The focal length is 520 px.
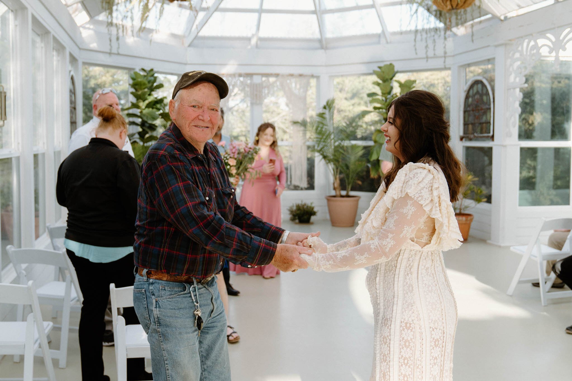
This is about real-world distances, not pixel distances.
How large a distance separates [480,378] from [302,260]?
1.98 meters

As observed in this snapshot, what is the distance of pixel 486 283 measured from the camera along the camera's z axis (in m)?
5.38

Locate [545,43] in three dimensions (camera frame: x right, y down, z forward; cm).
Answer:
(322, -182, 648)

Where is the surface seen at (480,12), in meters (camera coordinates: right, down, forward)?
(2.62, -2.39, 7.04)

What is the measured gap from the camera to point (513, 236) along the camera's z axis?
7203mm

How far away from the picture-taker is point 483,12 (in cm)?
731

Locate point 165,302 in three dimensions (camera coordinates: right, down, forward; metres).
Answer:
(-0.42, 0.39, 1.81)

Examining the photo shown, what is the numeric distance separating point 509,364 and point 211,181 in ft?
8.76

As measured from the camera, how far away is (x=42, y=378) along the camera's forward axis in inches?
119

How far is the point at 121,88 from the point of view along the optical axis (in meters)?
8.20

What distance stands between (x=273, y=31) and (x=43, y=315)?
6.78m

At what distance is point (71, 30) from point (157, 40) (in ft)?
8.65

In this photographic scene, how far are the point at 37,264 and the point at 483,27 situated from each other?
6.51 m

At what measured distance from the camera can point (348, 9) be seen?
9.16 meters

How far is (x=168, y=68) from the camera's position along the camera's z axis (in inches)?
351

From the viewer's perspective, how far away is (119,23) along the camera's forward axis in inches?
312

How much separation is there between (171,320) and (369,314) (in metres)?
2.99

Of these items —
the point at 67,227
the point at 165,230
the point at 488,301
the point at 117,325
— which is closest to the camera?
the point at 165,230

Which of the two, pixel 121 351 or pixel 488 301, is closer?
pixel 121 351

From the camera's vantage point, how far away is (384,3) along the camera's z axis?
28.9ft

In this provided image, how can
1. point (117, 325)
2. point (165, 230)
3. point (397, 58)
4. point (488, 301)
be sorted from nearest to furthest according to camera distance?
point (165, 230)
point (117, 325)
point (488, 301)
point (397, 58)

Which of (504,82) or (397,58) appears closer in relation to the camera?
(504,82)
